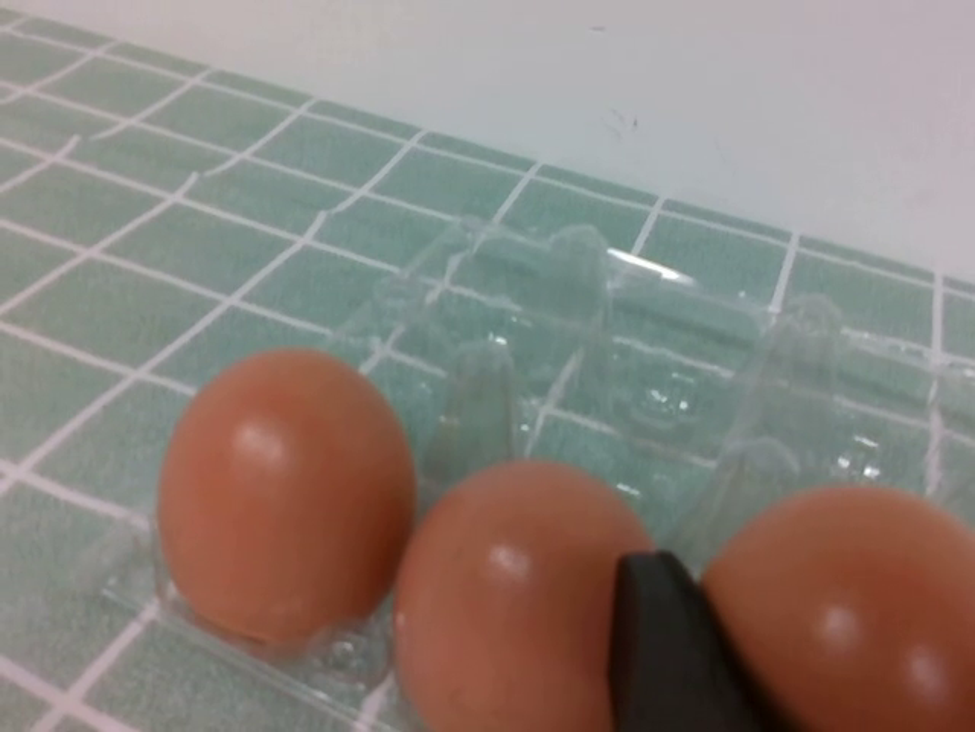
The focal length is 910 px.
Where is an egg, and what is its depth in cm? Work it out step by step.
Position in the image: (290, 484)
Opposite edges: (242, 635), (330, 357)
Span in the image = sqrt((330 - 242)**2 + (635 - 357)**2) = 292 px
Actual span ~ 5.1 cm
Depth = focal length * actual span / span in the image = 910 * 5.1 / 292 = 15.9 cm
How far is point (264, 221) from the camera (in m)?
0.292
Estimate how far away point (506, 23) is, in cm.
32.4
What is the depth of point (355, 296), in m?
0.267
